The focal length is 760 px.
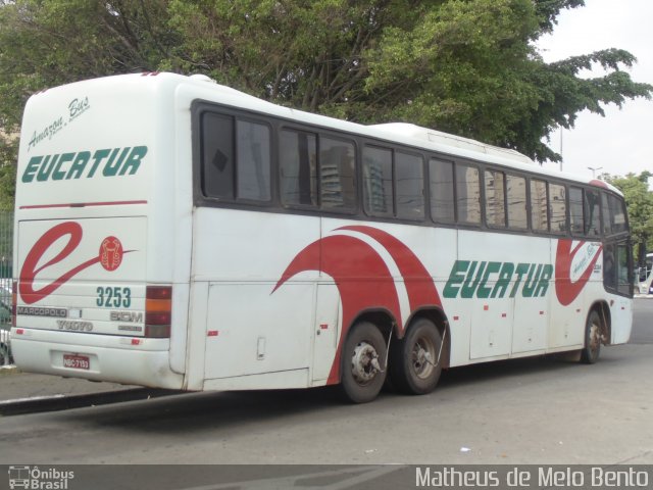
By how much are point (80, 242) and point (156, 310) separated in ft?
4.26

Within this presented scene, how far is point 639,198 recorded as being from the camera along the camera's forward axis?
55.4m

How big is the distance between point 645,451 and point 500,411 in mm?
2199

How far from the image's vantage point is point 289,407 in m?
9.60

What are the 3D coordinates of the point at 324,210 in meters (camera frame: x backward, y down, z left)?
(-9.00, -0.41, 0.02)

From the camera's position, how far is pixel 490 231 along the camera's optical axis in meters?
11.8

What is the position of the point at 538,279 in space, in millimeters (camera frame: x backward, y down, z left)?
(-13016, 586, -3633)

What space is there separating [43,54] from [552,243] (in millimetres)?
10408

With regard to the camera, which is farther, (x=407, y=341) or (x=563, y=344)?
(x=563, y=344)

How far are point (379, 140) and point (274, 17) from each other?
456cm

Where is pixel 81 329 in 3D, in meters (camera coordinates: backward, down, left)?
(-7.64, 0.85, 2.47)

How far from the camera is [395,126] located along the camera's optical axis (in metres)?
10.9

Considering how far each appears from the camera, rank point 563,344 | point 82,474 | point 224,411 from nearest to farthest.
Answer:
point 82,474, point 224,411, point 563,344

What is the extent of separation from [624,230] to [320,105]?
7037 mm

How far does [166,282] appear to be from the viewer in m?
7.17

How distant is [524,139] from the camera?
70.2ft

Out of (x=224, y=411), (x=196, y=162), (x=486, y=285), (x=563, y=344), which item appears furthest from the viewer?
(x=563, y=344)

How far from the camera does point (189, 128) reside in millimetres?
7480

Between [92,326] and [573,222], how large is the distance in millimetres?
9647

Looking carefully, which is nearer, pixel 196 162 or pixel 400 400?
pixel 196 162

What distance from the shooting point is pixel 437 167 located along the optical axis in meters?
11.0

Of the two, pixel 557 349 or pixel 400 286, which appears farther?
pixel 557 349

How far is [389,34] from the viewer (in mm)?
14055
